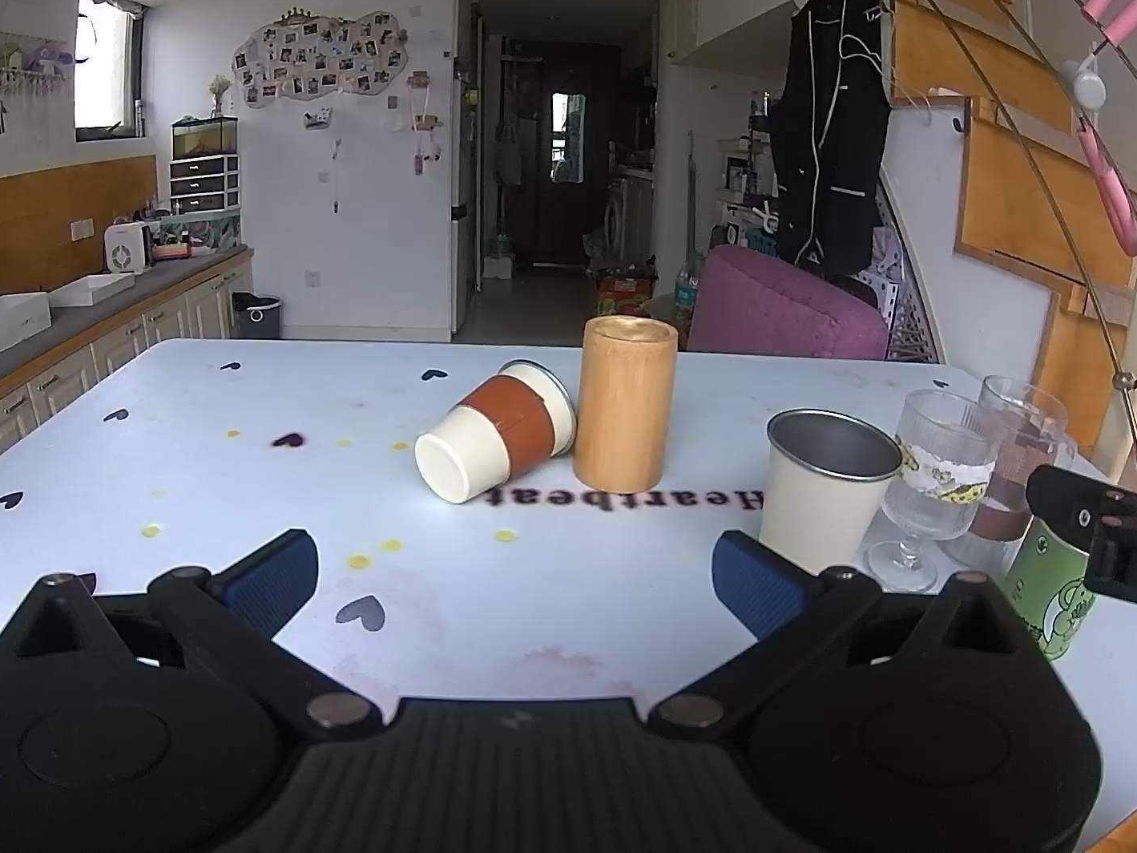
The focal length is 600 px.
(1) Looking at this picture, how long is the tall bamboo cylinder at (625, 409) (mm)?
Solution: 136 millimeters.
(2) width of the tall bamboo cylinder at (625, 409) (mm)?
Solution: 69 millimeters.
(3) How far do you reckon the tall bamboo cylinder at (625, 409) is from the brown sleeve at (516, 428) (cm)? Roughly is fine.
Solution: 8 centimeters.
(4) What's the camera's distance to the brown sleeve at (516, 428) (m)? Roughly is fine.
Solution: 0.42 meters.
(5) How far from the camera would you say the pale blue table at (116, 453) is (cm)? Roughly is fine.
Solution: 46 centimeters.
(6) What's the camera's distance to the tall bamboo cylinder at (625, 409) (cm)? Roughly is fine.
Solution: 42 centimeters.
